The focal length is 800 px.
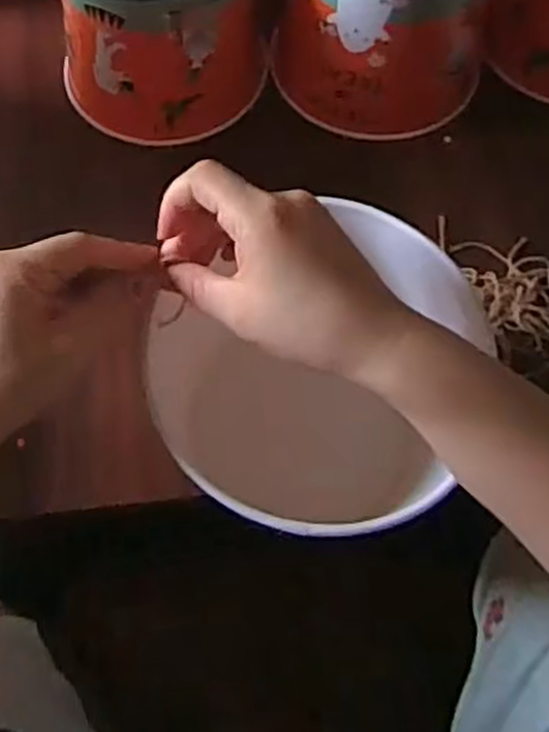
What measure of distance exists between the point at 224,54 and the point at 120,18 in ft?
0.287

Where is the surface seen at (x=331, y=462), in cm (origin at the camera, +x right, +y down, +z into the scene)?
(3.4, 5.8, 54.1)

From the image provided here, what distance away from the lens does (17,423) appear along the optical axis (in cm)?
34.5

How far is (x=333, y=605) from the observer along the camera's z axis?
0.838m

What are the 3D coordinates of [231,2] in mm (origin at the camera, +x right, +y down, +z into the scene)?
(-28, -249, 512)

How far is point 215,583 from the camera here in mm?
840

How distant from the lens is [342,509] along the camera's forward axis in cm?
53.8

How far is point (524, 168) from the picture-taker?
1.963 ft

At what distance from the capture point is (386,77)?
0.540m

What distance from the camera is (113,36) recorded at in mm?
503

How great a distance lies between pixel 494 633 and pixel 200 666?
0.414 m

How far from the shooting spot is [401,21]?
507 millimetres

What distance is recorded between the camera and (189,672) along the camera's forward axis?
0.827m

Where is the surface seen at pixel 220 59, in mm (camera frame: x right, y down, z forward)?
(-38, -221, 544)

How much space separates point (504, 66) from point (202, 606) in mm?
574

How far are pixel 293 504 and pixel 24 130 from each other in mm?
359
